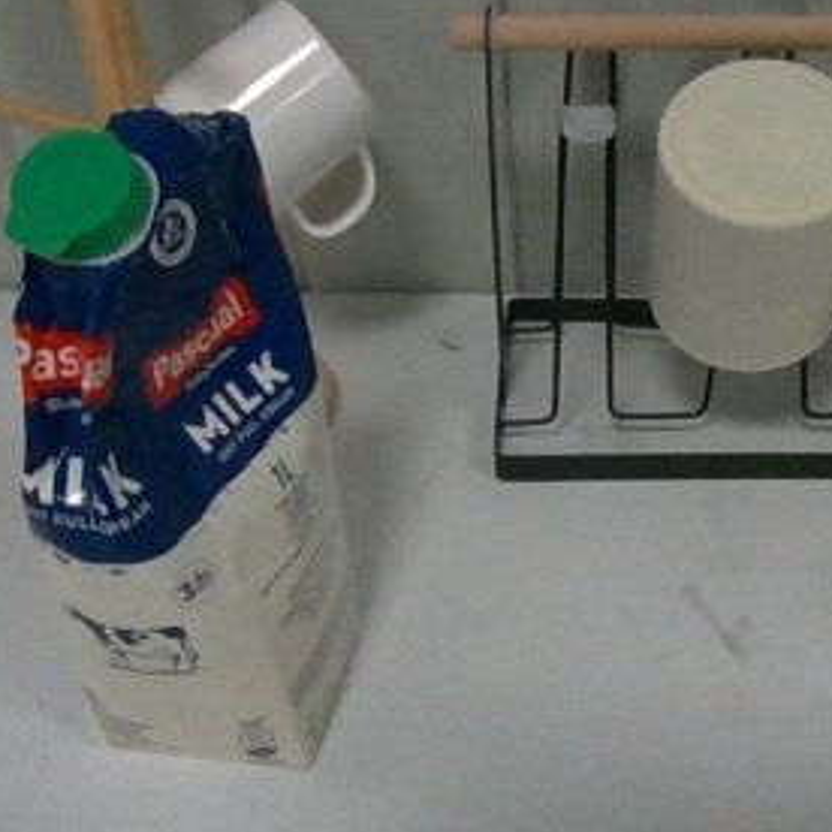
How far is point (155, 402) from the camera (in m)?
0.329
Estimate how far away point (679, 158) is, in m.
0.410
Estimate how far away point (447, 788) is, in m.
0.378
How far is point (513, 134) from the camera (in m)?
0.561
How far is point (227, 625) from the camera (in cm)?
34.1
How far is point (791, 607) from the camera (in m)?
0.462
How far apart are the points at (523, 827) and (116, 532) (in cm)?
16.4
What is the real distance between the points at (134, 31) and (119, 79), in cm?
1.9
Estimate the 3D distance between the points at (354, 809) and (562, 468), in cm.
19.6
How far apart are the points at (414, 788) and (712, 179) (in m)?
0.224
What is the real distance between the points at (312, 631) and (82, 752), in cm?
9.1
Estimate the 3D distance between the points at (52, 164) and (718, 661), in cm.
27.7
